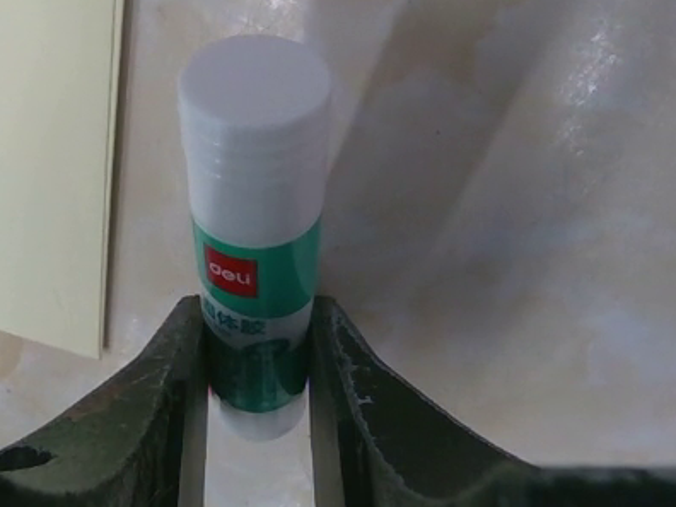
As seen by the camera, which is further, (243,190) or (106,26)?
(106,26)

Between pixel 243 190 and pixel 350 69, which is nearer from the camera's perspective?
pixel 243 190

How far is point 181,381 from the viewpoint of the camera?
0.100 m

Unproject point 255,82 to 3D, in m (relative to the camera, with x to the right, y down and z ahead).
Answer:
(-0.011, -0.022, 0.092)

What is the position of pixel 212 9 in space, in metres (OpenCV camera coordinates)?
(-0.022, -0.043, 0.126)

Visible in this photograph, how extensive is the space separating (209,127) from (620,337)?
0.093 metres

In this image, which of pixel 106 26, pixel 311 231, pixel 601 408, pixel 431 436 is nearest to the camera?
pixel 431 436

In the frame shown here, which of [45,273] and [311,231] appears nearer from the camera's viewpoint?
[311,231]

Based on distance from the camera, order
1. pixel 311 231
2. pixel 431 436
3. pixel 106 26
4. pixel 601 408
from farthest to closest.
pixel 601 408
pixel 106 26
pixel 311 231
pixel 431 436

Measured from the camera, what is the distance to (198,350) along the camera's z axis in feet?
0.411

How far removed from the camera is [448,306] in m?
0.147

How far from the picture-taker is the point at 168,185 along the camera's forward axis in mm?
145

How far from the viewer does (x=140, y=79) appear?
0.443 feet

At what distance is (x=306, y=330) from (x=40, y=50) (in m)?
0.073

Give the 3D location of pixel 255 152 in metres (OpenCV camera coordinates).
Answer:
(-0.010, -0.013, 0.091)

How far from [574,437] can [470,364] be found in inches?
1.06

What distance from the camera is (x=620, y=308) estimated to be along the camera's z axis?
5.55 inches

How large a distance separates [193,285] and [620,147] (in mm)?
87

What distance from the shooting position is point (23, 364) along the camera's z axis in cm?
17.5

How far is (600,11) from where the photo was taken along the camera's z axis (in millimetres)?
117

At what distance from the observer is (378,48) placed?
0.125m

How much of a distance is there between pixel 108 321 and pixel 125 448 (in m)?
0.094
